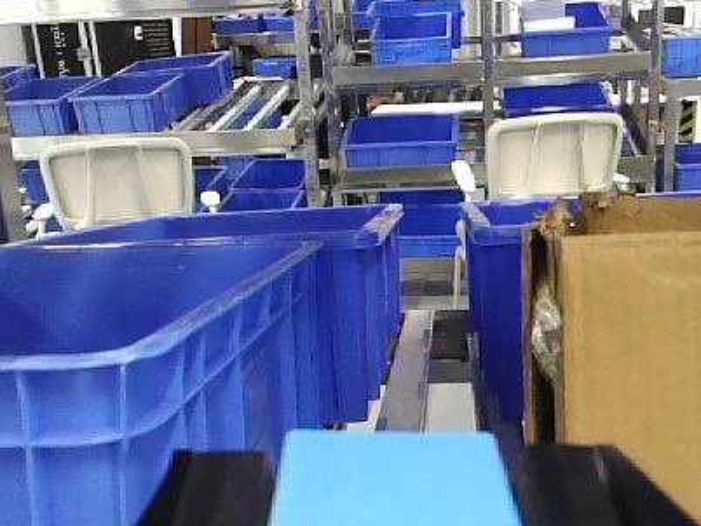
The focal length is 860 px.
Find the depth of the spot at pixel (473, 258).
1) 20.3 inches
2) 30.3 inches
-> 2) 30.3 inches
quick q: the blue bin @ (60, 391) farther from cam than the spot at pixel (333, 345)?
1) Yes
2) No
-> 2) No
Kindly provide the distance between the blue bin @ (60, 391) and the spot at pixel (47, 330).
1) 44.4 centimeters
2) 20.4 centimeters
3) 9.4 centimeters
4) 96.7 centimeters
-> 1) 44.4 centimeters
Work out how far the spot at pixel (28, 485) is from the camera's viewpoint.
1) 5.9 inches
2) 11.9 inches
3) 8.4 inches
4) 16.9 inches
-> 2) 11.9 inches
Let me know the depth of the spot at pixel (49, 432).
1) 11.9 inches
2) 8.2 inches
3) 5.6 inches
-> 1) 11.9 inches
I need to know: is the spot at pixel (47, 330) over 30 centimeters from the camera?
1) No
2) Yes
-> 2) Yes
